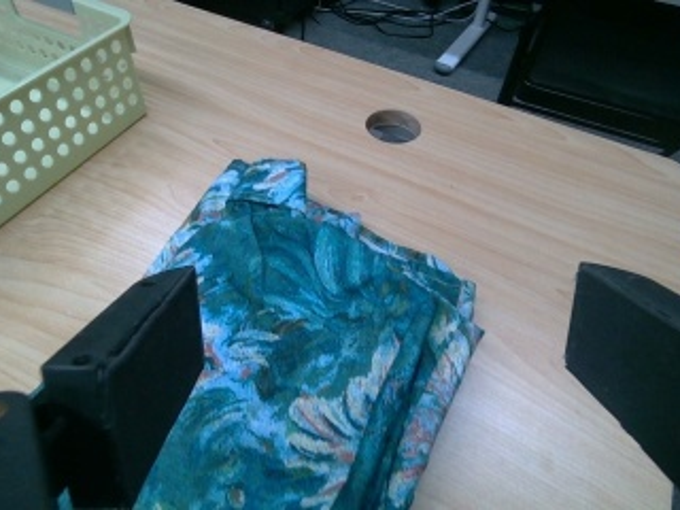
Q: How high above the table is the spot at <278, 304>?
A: about 1.7 cm
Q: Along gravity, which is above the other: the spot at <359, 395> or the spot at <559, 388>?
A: the spot at <359, 395>
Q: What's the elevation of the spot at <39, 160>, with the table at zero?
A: about 2.8 cm
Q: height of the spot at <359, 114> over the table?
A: about 0.0 cm
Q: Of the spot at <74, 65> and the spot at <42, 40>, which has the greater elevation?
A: the spot at <74, 65>
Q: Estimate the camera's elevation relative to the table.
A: about 25.7 cm
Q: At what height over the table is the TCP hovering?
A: about 16.4 cm
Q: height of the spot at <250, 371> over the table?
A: about 1.9 cm
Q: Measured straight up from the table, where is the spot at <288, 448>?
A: about 1.6 cm
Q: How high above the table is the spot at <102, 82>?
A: about 5.2 cm
